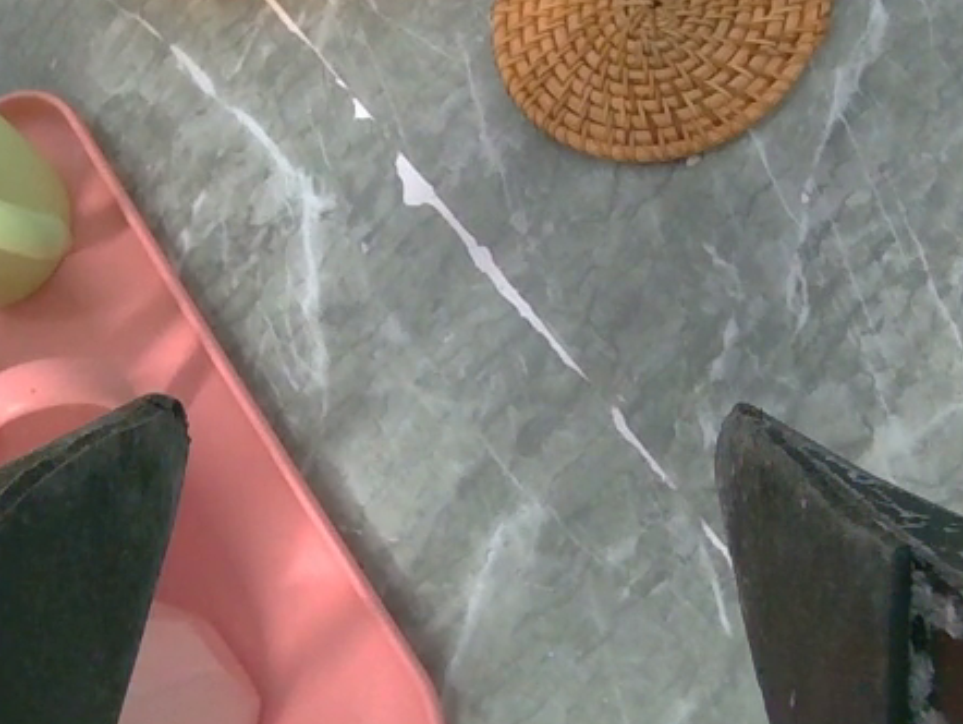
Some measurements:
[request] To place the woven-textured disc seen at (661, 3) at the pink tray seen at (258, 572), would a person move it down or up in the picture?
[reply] down
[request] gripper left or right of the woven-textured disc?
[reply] left
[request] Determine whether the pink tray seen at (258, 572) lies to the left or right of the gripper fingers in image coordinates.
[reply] left
